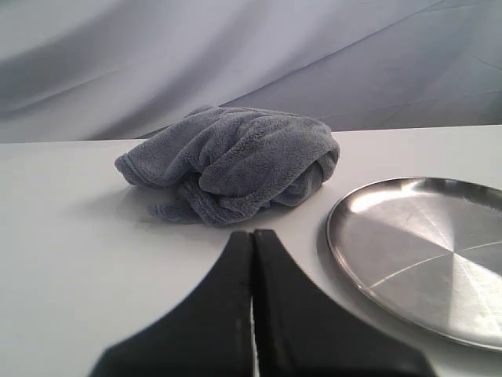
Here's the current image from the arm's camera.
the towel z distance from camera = 417 mm.
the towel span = 239 mm.
